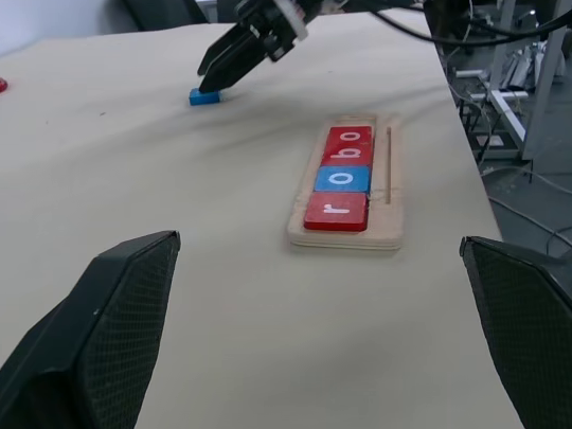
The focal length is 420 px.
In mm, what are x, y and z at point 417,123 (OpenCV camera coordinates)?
(103, -71, 323)

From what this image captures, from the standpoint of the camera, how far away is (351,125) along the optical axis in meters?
0.321

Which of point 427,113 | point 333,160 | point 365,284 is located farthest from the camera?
point 427,113

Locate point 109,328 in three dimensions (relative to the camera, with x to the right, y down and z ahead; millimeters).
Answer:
(-27, 18, 64)

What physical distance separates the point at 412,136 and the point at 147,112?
25.4 cm

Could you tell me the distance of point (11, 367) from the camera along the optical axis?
57 millimetres

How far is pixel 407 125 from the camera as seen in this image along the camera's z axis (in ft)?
1.053

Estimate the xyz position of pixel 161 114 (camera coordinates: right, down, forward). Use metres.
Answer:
(-0.119, -0.095, 0.400)

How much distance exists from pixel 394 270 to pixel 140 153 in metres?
0.232

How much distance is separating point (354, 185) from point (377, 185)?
1.6cm

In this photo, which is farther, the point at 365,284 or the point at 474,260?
the point at 365,284

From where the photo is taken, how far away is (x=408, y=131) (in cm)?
31.3

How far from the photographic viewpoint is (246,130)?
0.343m

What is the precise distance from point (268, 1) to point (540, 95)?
1.362 m

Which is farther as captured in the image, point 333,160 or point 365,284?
point 333,160

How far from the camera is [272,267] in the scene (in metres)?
0.206

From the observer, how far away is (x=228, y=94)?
42.1 centimetres

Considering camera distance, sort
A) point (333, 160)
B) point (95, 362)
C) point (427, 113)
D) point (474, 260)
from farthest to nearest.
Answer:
point (427, 113) > point (333, 160) > point (474, 260) > point (95, 362)

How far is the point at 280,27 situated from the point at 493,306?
32.0 centimetres

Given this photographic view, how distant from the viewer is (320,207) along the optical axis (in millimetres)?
225

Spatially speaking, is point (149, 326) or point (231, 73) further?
point (231, 73)

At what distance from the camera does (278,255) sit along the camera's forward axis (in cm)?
21.3

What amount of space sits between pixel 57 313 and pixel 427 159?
254 millimetres
